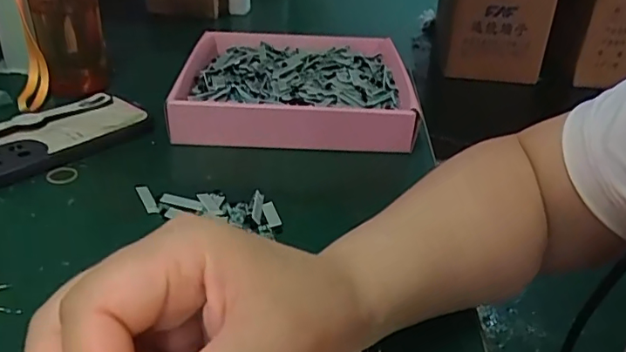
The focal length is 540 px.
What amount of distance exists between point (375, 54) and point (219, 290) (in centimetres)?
51.4

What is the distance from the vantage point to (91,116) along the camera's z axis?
0.485 metres

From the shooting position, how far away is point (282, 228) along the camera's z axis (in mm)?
367

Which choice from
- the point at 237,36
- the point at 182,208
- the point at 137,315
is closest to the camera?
the point at 137,315

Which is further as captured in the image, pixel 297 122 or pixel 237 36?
pixel 237 36

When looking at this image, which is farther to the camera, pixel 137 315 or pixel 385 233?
pixel 385 233

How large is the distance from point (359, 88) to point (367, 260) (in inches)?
13.42

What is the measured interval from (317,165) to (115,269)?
31.7cm

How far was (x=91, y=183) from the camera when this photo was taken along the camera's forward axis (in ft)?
1.354

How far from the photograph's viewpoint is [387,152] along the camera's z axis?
18.78 inches

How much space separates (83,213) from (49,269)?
57mm

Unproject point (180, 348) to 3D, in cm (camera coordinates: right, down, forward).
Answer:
(-4.4, 5.8, 18.0)

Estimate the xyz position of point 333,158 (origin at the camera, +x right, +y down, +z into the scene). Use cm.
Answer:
(1.8, -1.6, 47.2)

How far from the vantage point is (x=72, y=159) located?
16.95 inches

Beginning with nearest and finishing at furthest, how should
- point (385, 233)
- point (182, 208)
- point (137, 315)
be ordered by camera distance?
point (137, 315) → point (385, 233) → point (182, 208)

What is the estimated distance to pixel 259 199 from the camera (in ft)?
1.276

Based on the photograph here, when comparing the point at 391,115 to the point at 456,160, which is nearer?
the point at 456,160

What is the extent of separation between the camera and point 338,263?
0.202m

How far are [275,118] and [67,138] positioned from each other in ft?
0.572

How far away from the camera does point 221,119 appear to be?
17.80 inches

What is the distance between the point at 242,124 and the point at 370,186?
0.391 ft

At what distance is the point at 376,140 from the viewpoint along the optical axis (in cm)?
47.6

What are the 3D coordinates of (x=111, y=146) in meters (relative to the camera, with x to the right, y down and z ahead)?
(-0.169, -0.024, 0.454)
